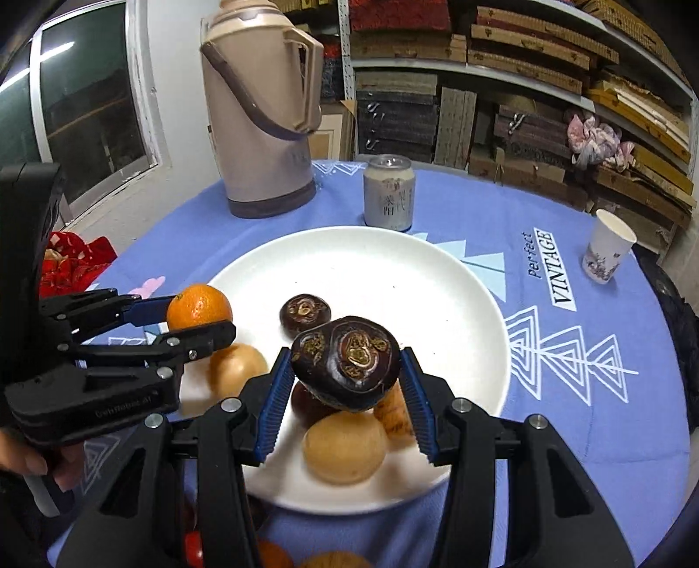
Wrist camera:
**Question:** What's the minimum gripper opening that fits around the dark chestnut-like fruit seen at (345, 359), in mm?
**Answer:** around 44 mm

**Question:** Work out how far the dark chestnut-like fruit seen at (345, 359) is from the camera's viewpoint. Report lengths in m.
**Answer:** around 0.105 m

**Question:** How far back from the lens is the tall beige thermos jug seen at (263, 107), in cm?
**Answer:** around 28.4 cm

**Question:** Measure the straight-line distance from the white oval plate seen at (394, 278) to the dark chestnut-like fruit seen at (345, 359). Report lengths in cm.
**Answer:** around 16.3 cm

